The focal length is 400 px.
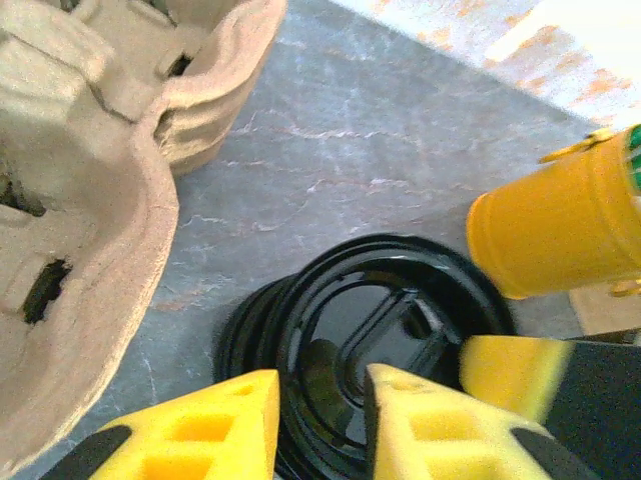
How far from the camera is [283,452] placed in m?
0.131

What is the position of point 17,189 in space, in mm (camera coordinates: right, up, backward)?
(-99, 17, -130)

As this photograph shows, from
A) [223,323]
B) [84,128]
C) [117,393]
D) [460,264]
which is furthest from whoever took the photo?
[223,323]

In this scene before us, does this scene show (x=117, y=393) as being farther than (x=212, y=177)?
No

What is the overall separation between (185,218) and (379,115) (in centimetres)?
17.1

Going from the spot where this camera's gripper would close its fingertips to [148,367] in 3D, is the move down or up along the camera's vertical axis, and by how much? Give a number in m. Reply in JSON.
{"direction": "down", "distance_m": 0.025}

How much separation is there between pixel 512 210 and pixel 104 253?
26.6cm

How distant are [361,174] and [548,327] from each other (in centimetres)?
20.8

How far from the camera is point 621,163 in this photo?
0.713 ft

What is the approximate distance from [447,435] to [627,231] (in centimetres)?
21.3

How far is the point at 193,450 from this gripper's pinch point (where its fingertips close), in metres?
0.040

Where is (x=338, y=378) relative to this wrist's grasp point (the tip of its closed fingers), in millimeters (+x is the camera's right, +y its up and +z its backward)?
(7, -15, -48)

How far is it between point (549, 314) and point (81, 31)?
367 millimetres

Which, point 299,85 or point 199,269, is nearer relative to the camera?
point 199,269

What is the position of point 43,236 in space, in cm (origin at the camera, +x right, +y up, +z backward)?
(-9.0, 0.1, -12.9)

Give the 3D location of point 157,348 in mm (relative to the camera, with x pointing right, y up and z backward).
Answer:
(-76, -52, -190)

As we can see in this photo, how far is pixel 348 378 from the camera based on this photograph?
0.467ft

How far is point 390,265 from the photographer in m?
0.141

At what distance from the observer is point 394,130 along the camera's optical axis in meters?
0.306

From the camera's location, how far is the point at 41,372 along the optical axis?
0.092m

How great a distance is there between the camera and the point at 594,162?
0.232 meters

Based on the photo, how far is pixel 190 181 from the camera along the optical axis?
0.219 meters

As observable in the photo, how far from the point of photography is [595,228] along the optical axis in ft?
0.754

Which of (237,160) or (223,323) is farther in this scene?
(237,160)

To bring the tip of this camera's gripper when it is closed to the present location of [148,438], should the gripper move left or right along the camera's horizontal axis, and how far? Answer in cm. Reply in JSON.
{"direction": "left", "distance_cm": 2.7}

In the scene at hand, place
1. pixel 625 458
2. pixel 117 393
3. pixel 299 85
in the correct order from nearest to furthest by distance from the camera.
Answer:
1. pixel 625 458
2. pixel 117 393
3. pixel 299 85

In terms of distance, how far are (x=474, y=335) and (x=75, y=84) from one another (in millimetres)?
152
